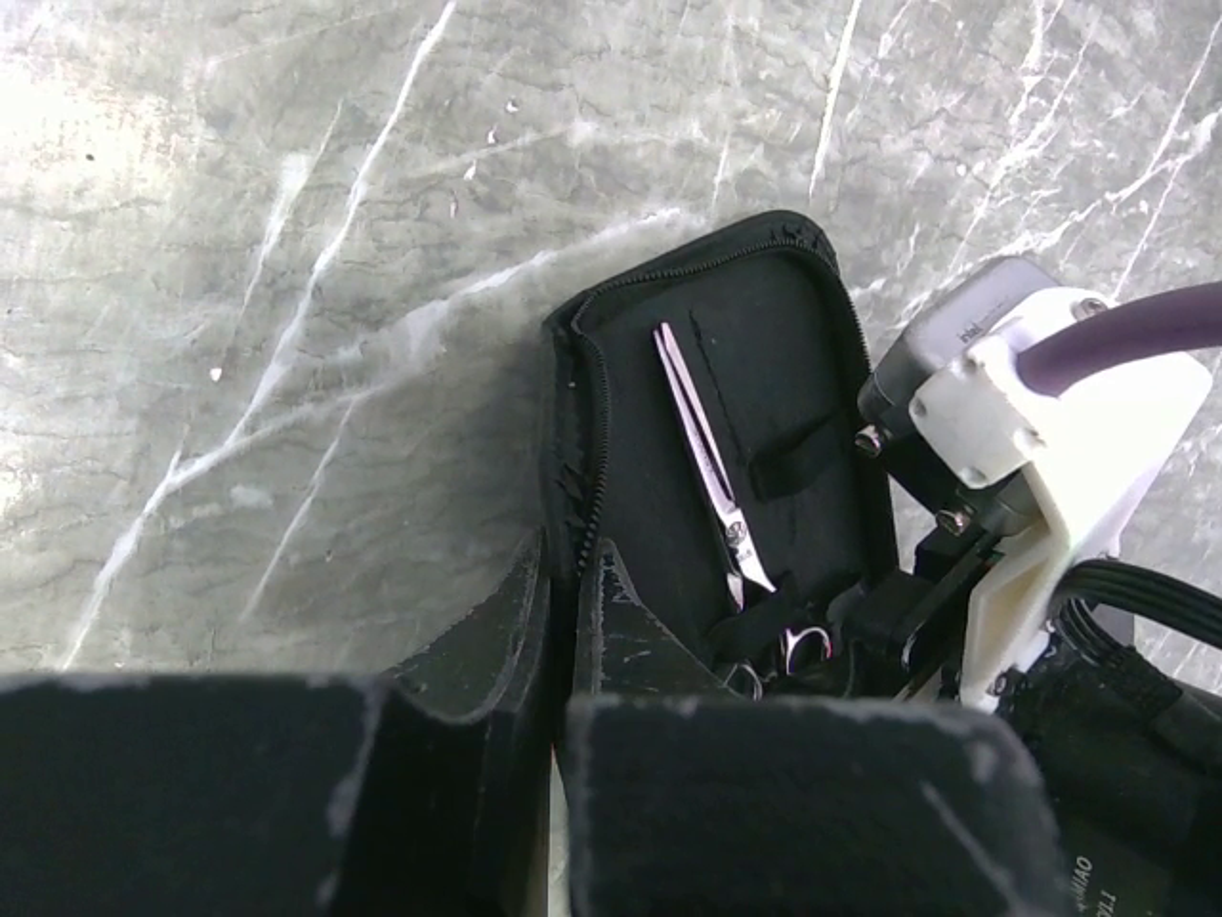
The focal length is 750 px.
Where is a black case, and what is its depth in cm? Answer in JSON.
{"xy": [753, 297], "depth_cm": 22.6}
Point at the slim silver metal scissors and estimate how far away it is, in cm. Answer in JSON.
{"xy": [745, 562], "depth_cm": 24.3}
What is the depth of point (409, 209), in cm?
17.6
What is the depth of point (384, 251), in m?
0.175
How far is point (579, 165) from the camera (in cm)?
19.5
